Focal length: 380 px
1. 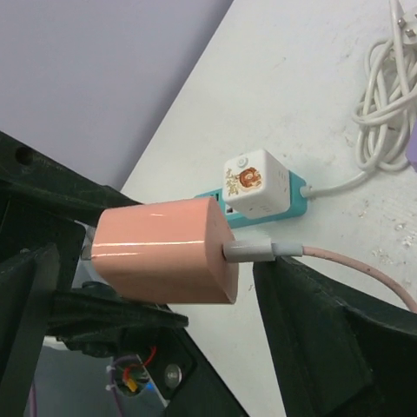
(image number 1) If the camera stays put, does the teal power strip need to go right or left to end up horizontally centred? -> left
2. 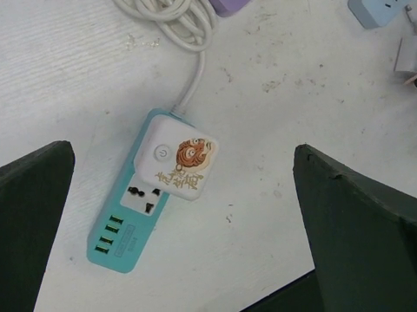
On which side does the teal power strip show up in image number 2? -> left
